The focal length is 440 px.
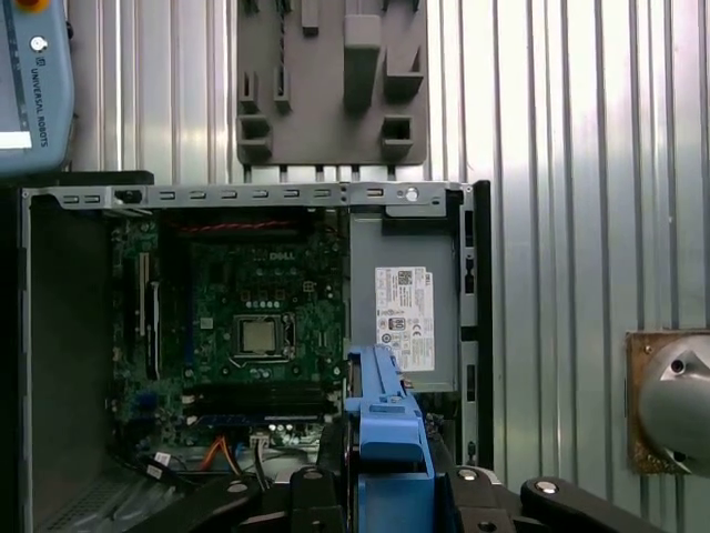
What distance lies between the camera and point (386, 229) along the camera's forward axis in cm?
32.7

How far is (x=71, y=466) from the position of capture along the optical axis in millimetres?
378

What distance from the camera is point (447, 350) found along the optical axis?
1.070 feet

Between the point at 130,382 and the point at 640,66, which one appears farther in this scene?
the point at 640,66

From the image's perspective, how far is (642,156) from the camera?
0.491 meters

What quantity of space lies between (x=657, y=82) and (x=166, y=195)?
53.5 centimetres

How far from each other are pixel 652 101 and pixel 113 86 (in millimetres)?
603

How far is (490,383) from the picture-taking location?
31.4cm

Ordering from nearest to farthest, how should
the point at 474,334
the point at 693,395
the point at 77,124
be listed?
the point at 474,334 → the point at 693,395 → the point at 77,124

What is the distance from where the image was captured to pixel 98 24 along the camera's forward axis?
48.0 cm

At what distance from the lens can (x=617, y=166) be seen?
0.490m

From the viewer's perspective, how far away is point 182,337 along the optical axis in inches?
17.25

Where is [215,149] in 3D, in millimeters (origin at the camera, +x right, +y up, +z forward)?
(-150, 135, 479)

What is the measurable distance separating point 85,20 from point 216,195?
1.128 feet

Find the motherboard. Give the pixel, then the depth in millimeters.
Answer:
(254, 322), 460 millimeters

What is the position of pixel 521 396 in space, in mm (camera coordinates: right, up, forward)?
(187, -138, 486)

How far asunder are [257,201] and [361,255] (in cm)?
8.4

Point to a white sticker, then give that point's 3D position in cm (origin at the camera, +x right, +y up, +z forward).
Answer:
(405, 317), at (3.8, -3.3, 32.7)

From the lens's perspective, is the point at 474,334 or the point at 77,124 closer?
the point at 474,334
